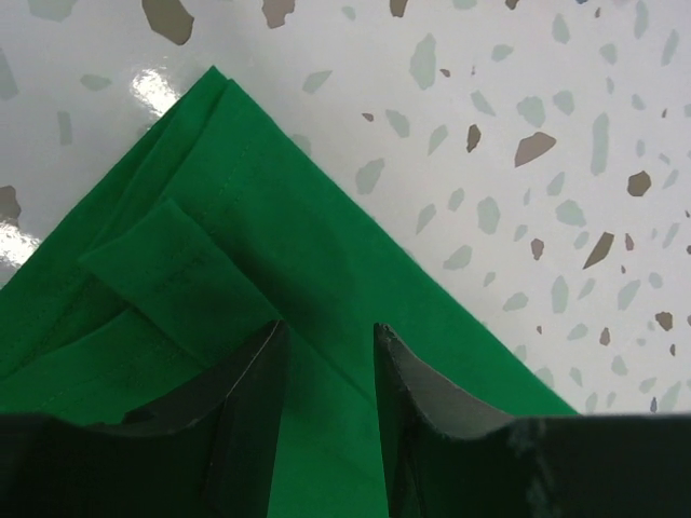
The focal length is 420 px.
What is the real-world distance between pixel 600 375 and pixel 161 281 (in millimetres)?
243

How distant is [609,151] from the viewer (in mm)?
223

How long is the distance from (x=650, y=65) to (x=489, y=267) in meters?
0.15

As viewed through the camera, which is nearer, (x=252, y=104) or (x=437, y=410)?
(x=437, y=410)

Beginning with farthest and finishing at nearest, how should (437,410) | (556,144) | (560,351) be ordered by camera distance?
(560,351), (556,144), (437,410)

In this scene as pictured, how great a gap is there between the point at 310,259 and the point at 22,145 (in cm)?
10.1

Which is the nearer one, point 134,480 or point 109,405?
point 134,480

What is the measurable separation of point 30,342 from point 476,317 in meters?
0.18

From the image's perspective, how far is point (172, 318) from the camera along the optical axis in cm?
14.6

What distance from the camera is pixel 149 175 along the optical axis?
141 millimetres

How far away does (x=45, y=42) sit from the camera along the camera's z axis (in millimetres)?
130

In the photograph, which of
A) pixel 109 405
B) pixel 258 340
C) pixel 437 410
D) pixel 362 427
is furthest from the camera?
pixel 362 427

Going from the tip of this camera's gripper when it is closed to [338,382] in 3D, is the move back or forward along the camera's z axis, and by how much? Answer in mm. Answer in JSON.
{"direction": "forward", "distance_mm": 30}

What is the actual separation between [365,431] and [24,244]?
14.7 cm

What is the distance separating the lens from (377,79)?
0.560ft

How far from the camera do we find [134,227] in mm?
138

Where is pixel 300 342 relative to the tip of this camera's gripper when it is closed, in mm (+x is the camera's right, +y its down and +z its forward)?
(-13, 8, 21)

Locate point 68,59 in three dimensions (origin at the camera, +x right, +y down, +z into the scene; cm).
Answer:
(-9.1, -6.5, 13.3)

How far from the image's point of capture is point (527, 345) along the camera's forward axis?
22.2 cm

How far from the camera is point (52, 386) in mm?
137

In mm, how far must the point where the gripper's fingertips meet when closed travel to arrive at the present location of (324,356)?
31

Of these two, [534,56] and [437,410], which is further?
[534,56]

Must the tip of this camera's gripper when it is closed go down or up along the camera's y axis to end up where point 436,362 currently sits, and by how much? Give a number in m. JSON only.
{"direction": "down", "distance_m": 0.022}

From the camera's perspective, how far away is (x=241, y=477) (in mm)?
85

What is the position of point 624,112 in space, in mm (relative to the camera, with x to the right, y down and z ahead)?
(146, -80, 223)

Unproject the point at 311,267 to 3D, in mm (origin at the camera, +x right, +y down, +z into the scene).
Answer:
(-16, 2, 165)
